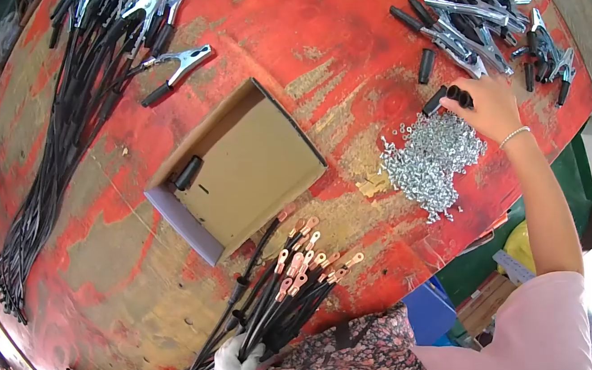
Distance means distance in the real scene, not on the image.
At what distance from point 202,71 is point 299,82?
0.160 metres

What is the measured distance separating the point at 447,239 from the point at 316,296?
0.273 meters

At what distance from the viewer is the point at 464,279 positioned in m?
1.250

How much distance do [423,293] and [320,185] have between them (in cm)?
53.0

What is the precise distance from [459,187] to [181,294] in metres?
0.578

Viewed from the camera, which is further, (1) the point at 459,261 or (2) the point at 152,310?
(1) the point at 459,261

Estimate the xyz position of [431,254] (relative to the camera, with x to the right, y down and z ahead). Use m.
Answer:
(0.255, 0.128, 0.463)

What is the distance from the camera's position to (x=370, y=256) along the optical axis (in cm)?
46.9

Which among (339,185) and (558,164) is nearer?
(339,185)

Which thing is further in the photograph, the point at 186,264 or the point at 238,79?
the point at 186,264

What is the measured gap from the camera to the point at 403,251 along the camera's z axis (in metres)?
0.464

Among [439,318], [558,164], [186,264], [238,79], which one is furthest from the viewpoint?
[558,164]

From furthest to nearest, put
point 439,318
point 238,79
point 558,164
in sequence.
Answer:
point 558,164 > point 439,318 > point 238,79

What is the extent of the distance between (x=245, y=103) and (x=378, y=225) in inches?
11.83

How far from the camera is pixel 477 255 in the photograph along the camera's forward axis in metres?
1.232

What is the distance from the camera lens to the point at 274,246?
1.530 feet

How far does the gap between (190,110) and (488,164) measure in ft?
1.785

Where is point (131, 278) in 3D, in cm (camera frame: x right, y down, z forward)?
(-35.7, 18.3, 48.4)

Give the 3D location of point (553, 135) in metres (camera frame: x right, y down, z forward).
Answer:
(0.563, -0.137, 0.406)

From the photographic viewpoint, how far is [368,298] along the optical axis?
485mm

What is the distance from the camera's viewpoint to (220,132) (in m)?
0.431

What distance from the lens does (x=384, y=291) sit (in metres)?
0.480

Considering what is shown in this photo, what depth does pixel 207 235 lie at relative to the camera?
17.67 inches
